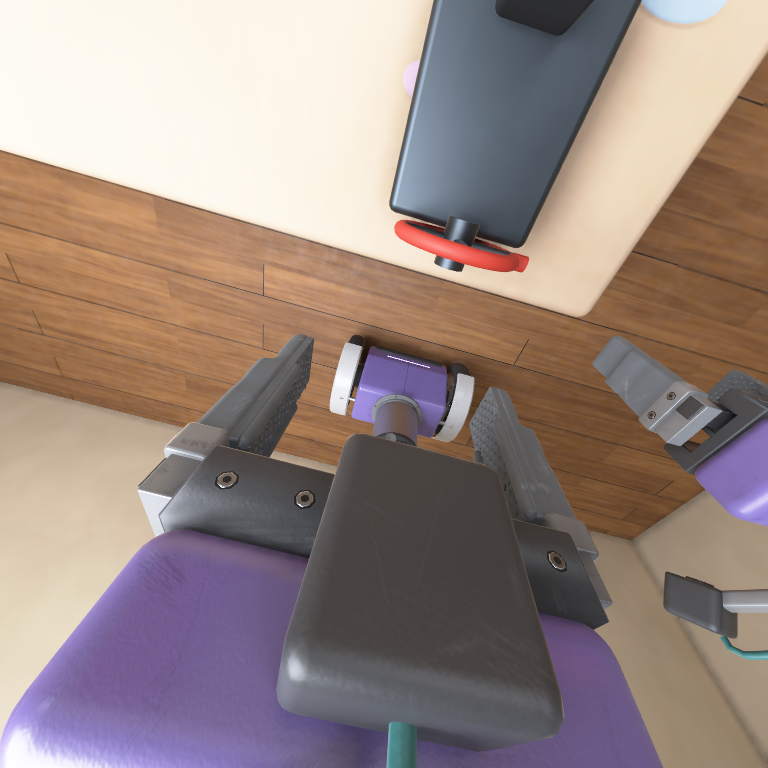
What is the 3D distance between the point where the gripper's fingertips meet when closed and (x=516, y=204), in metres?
0.314

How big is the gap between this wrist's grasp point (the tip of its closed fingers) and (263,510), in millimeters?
106

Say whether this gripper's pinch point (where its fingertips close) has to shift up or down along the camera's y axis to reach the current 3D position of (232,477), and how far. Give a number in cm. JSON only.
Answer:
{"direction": "down", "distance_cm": 2.2}

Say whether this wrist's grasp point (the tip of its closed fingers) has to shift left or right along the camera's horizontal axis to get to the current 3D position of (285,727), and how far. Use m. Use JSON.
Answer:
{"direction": "left", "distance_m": 0.020}

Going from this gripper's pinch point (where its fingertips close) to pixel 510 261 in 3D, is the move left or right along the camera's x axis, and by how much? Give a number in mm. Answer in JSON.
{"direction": "right", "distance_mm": 120}

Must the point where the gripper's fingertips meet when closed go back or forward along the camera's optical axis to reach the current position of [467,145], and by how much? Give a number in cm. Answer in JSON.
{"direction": "forward", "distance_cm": 15.5}

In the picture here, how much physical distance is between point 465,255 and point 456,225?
6.2 cm

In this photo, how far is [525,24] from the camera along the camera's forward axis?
25.8cm

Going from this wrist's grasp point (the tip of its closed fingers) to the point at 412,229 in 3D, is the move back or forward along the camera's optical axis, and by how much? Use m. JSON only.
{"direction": "forward", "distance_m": 0.129}

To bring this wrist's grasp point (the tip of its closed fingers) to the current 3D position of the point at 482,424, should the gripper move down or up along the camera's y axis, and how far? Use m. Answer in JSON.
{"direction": "down", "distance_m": 0.021}

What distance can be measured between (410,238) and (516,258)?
0.376ft

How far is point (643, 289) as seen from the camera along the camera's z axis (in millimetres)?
1124

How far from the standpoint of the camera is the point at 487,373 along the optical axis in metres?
1.398

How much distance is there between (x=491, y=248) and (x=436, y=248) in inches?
3.65

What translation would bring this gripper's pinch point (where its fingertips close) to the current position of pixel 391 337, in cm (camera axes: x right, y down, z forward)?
(2.8, -21.8, 118.9)

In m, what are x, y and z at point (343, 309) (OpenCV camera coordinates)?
(-0.183, -0.336, 1.297)

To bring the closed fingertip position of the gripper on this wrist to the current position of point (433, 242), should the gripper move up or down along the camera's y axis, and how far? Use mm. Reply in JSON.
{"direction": "up", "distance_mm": 134}

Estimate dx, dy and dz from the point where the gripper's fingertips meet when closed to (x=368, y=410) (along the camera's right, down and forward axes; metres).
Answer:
(-0.068, 0.104, 0.968)

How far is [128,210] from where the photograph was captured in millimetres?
1163

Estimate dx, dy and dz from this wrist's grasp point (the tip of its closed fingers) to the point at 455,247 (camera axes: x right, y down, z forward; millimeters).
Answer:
(60, -127, 111)
